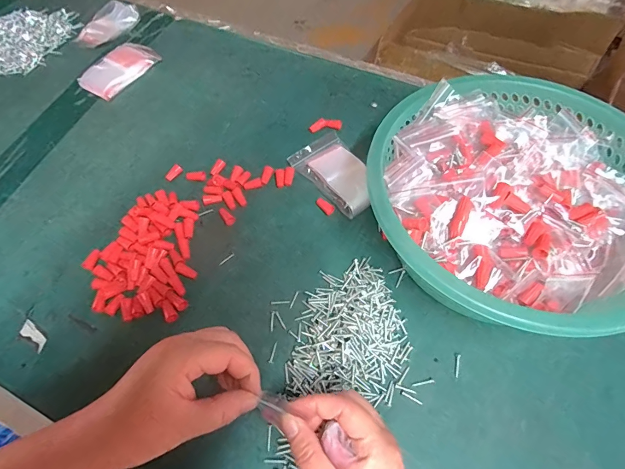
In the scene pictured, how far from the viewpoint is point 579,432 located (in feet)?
1.006

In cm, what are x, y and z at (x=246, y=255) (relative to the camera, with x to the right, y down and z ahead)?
(-7.3, 2.3, 40.3)

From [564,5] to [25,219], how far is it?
1470 mm

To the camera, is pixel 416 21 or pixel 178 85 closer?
pixel 178 85

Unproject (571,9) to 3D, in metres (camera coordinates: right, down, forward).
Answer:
(0.795, -0.690, 1.106)

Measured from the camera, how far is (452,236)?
0.309 m

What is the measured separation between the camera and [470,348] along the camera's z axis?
13.60 inches

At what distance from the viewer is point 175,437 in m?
0.236

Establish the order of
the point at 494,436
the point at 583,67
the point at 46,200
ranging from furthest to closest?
1. the point at 583,67
2. the point at 46,200
3. the point at 494,436

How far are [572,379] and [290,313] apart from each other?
26.8cm

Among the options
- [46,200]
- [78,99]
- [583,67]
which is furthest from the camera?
[583,67]

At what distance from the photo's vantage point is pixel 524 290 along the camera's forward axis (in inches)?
12.06

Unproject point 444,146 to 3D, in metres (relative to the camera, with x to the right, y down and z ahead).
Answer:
(0.127, -0.084, 0.349)

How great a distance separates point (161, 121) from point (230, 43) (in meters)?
0.197

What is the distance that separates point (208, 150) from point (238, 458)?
0.356 m

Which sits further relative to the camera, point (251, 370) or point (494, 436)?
point (494, 436)

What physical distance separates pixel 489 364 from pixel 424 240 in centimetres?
13.3

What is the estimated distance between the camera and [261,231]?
414mm

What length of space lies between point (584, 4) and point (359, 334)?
4.377 ft

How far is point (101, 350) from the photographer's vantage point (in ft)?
1.162

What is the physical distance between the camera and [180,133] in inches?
19.81

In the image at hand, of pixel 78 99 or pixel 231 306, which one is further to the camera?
pixel 78 99

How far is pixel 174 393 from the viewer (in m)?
0.237
